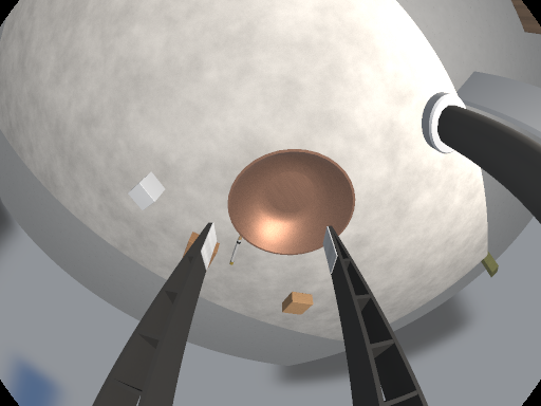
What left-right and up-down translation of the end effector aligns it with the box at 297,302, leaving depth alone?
Right 5.6 cm; down 31.4 cm.
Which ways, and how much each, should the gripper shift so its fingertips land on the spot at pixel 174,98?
Left 12.1 cm; up 8.4 cm; forward 14.5 cm.
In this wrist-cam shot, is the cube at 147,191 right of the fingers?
No.
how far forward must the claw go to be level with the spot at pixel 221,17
About 13.9 cm.
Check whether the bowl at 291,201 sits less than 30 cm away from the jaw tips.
Yes.
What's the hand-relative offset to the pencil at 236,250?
Left 6.3 cm; down 16.3 cm; forward 15.3 cm.
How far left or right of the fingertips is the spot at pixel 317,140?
Right 5.5 cm.
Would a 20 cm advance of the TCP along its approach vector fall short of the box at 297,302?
No.
